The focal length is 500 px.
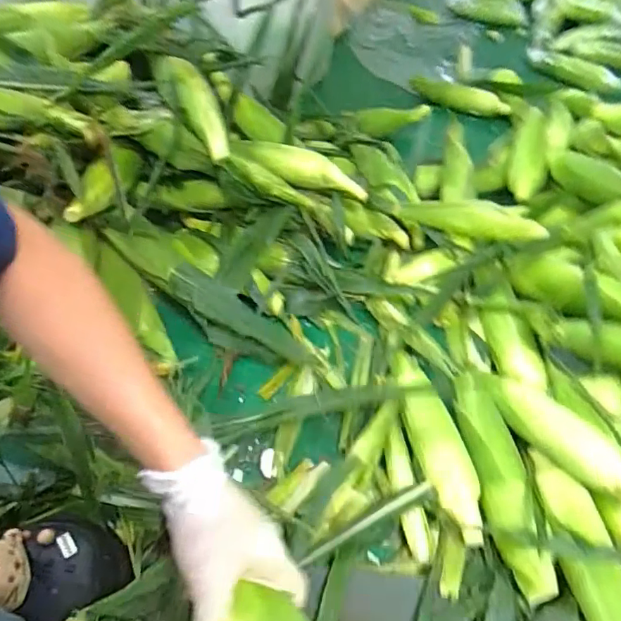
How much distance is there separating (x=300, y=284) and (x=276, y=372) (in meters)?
0.149

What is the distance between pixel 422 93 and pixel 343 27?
28.7 cm

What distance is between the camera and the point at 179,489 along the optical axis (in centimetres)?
33.4

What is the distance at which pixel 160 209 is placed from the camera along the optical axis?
75.6 centimetres

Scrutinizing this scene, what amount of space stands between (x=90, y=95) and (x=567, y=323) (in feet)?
2.094

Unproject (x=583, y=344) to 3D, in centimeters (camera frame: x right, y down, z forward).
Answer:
(31.8, 4.0, 58.5)

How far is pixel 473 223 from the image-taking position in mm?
703

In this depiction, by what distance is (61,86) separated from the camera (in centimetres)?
60.4

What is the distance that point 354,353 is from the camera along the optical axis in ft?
2.207

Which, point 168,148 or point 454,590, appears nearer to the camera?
point 454,590

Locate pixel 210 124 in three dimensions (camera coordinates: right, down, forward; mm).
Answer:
(-132, -245, 662)

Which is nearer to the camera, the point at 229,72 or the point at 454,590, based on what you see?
the point at 454,590

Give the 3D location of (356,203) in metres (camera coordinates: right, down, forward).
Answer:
(0.071, -0.166, 0.773)

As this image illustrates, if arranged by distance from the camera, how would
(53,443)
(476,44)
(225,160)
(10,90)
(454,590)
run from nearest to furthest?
(454,590) < (53,443) < (10,90) < (225,160) < (476,44)

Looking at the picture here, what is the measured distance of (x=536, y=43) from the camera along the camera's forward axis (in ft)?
4.436

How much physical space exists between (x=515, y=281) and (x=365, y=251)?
0.227m

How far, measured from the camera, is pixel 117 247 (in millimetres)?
670

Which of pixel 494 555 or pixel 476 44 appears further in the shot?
pixel 476 44

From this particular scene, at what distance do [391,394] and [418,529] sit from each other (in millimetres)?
139

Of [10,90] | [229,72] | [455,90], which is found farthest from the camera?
[455,90]

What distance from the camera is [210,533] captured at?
0.329m

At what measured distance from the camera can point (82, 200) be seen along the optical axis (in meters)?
0.597

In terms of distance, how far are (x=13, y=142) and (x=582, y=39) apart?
1.364 m
